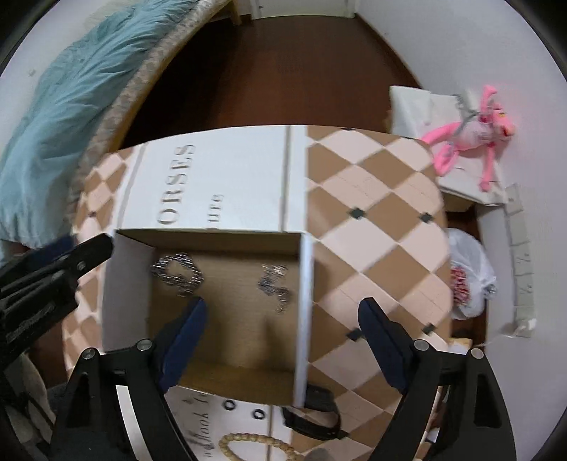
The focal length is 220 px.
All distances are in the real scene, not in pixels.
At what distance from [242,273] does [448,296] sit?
224 mm

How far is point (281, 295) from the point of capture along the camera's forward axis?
20.1cm

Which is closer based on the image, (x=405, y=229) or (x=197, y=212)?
(x=405, y=229)

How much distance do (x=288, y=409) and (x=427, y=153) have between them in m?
0.35

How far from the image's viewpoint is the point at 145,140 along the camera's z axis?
0.88 m

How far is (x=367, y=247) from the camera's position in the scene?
20.7cm

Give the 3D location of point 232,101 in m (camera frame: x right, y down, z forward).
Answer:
(-0.236, -0.672, 0.880)

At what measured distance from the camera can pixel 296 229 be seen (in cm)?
21.8

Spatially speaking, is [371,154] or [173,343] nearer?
[173,343]

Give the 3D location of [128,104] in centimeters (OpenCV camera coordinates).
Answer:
(-41.0, -36.7, 39.1)

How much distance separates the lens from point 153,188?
24.9cm

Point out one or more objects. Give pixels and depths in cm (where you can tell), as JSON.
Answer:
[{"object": "open cardboard box", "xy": [226, 326], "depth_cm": 19.9}, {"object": "black watch", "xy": [315, 414], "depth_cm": 16.9}, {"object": "pink plush toy", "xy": [467, 131]}, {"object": "white plastic bag", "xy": [471, 276]}, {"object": "patterned table", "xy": [372, 219], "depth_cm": 21.3}, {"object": "beaded bracelet", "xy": [255, 446]}]

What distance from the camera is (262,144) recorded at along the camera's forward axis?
0.25 meters

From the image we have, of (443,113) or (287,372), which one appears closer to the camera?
(287,372)

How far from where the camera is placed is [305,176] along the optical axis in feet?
0.76

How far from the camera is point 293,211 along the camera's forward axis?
8.77 inches

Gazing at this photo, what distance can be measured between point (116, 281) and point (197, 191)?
137 millimetres

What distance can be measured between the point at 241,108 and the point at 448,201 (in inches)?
36.00
